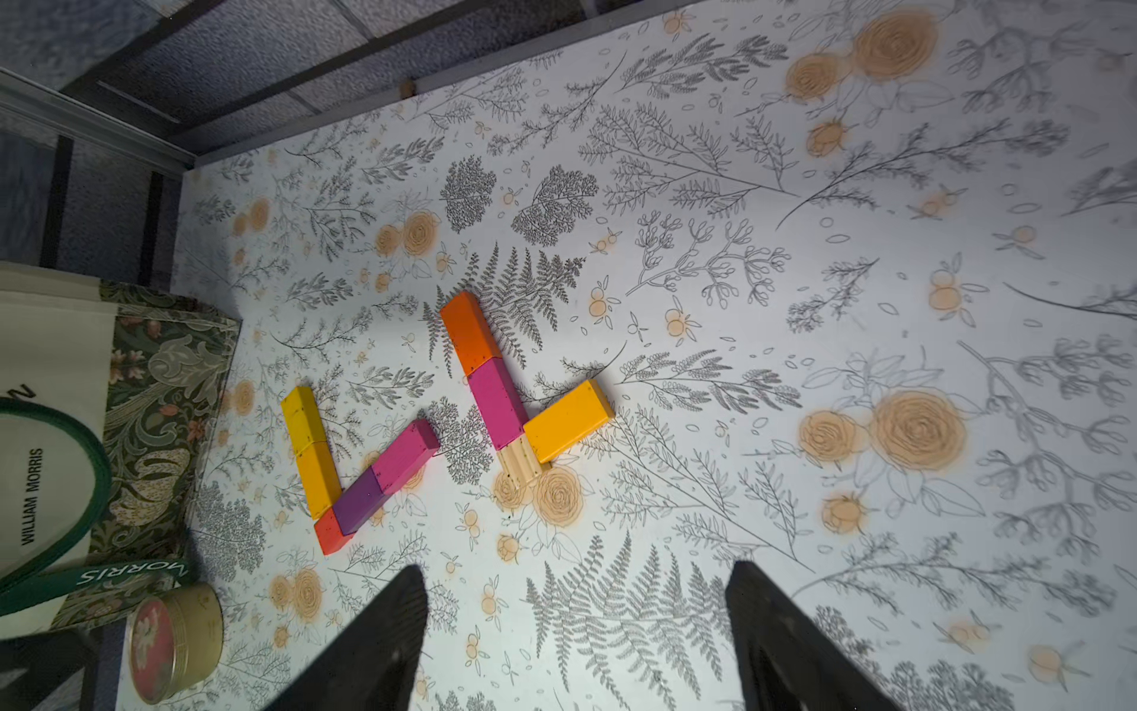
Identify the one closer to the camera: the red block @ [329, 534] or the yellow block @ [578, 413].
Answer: the yellow block
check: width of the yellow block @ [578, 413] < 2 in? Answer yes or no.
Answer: yes
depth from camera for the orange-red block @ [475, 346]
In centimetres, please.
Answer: 31.3 cm
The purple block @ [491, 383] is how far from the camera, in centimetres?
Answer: 30.3 cm
